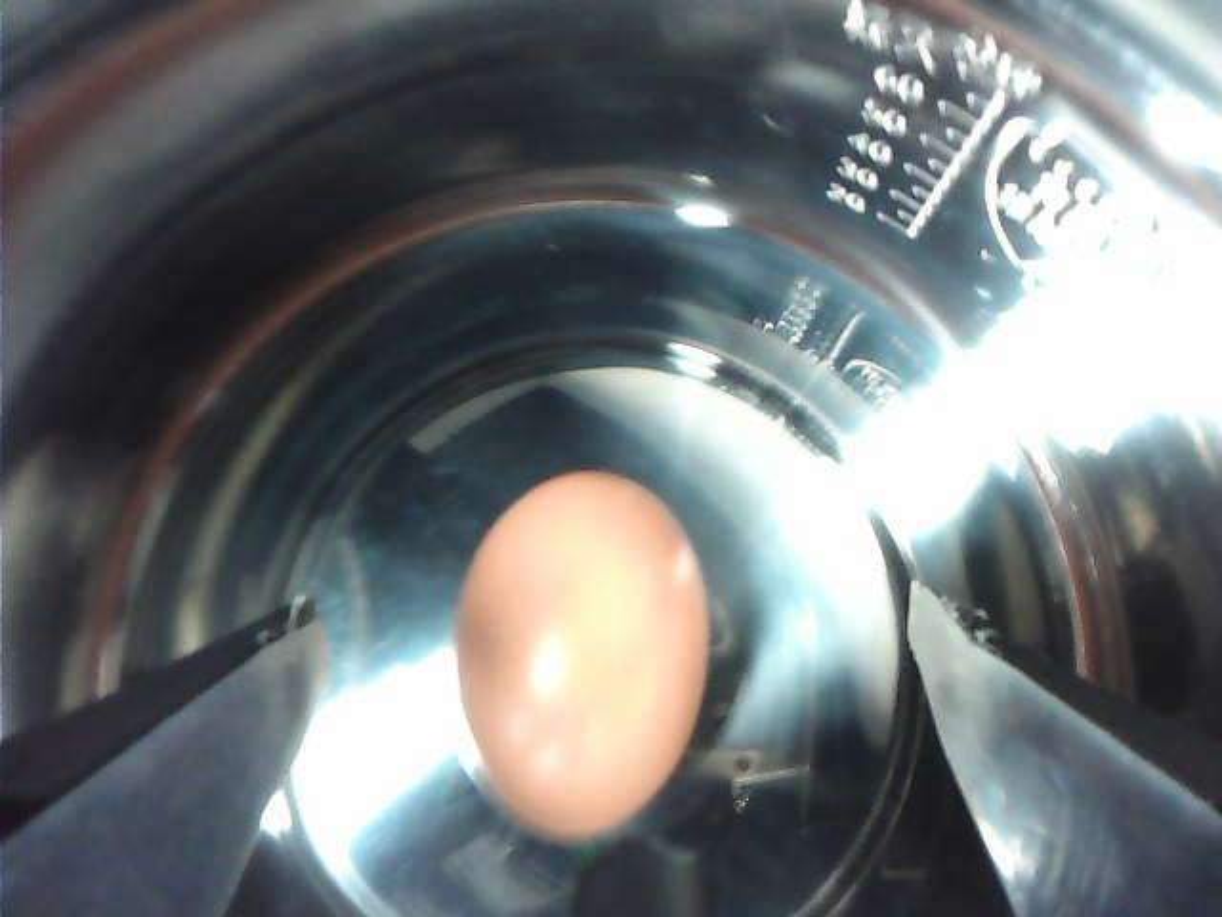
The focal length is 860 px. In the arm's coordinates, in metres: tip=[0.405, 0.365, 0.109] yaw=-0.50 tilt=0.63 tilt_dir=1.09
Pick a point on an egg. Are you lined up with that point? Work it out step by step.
Egg: pixel (577, 652)
Where the gripper would land if lowered vertically: (625, 622)
Gap right in the picture ~ -0.007 m
Gap up in the picture ~ -0.005 m
Picture right, in the arm's axes = (cos(yaw), sin(yaw)) = (cos(-0.50), sin(-0.50)) = (0.878, -0.479)
Picture up, in the arm's axes = (-sin(yaw), cos(yaw)) = (0.479, 0.878)
Move = gap right * picture right + gap up * picture up = -0.007 * (0.878, -0.479) + (-0.005) * (0.479, 0.878) = (-0.009, -0.001) m
New position = tip + move = (0.405, 0.365) + (-0.009, -0.001) = (0.396, 0.364) m
Distance to move = sqrt((-0.009)**2 + (-0.001)**2) = 0.009 m
Lined up (within 0.02 m)? 0.009 < 0.02, so yes
